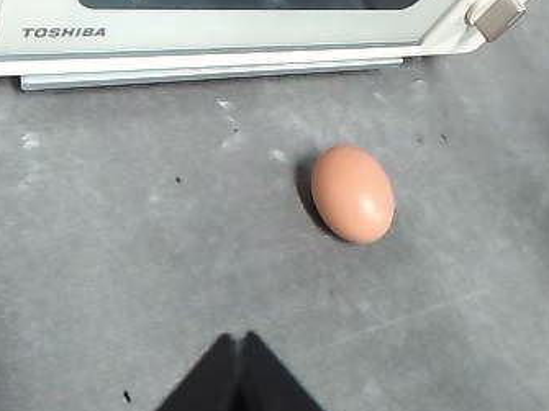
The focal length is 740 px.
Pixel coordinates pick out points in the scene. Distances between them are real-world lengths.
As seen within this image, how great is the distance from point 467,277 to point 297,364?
0.145m

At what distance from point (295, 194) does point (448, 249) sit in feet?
0.352

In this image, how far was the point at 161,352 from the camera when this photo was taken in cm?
34.7

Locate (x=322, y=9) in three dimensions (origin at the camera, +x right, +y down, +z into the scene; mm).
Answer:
(27, -112, 422)

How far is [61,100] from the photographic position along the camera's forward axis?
39.3 cm

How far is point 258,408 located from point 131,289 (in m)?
0.271

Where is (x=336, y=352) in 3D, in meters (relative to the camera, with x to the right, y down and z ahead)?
(0.032, 0.077, 0.393)

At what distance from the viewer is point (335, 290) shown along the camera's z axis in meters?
0.414

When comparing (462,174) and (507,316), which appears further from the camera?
(462,174)

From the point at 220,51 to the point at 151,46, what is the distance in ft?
0.155

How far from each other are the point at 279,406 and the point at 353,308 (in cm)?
32.4

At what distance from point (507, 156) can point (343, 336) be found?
0.228 meters

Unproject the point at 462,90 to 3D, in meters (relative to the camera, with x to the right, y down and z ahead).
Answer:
(0.143, -0.088, 0.571)

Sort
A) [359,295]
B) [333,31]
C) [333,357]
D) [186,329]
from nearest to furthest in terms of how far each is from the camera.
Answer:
[186,329] → [333,357] → [359,295] → [333,31]

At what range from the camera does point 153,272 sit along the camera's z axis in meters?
0.366

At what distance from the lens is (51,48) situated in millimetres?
353

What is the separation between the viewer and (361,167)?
0.431m

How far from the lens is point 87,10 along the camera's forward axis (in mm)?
338

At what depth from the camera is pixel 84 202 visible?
0.368 m

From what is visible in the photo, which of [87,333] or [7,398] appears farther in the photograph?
[87,333]

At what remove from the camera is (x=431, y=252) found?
0.464 m

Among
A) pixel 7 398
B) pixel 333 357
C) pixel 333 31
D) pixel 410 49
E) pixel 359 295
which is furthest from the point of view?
pixel 410 49

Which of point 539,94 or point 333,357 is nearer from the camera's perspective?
point 333,357
